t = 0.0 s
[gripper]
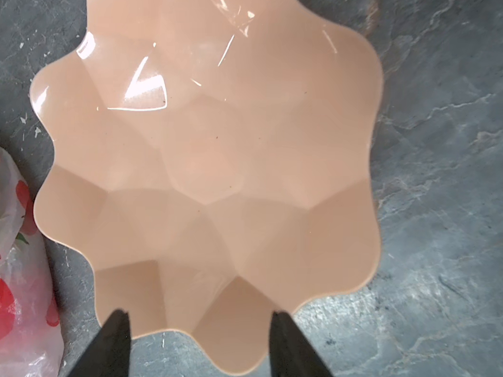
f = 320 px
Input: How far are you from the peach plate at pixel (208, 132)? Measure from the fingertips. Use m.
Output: 0.174 m
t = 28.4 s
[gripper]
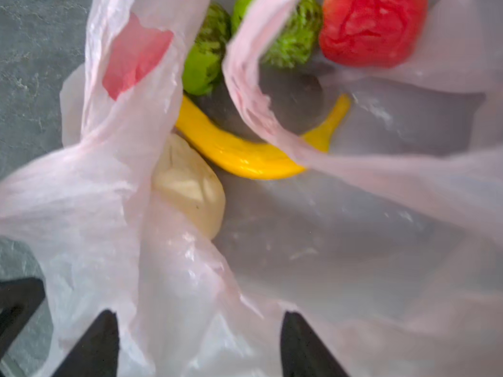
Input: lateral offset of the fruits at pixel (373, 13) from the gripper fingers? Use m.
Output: right by 0.110 m
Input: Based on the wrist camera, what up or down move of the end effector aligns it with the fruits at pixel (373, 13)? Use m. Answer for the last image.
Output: up by 0.064 m
